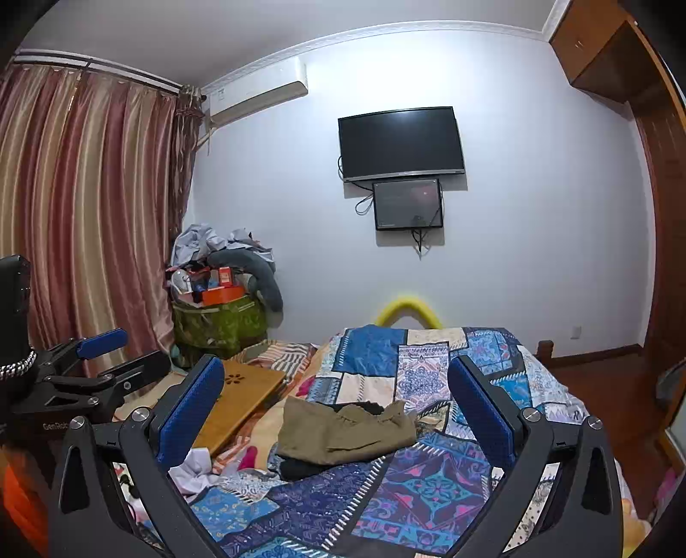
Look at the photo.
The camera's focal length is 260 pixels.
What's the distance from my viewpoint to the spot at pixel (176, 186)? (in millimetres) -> The spot at pixel (176, 186) sits about 1735 millimetres away.
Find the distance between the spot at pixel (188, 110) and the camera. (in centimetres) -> I'd say 161.8 centimetres.
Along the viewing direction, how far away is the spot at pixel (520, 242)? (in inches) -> Around 51.7 inches.
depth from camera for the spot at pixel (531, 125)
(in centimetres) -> Close to 111.0 centimetres.
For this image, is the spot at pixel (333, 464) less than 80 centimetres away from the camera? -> yes
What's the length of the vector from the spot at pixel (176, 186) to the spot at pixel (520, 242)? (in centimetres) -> It comes to 248.6 centimetres.
